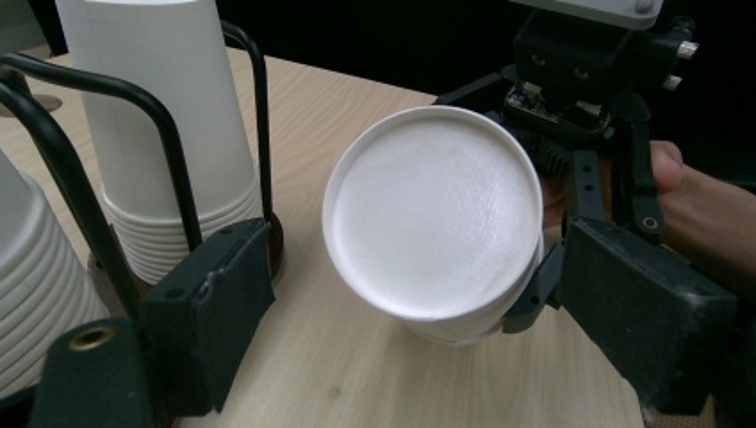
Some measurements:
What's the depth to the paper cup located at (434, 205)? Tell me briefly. Close to 9.8 centimeters.
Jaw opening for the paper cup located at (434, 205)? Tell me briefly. Around 5.5 centimeters across.
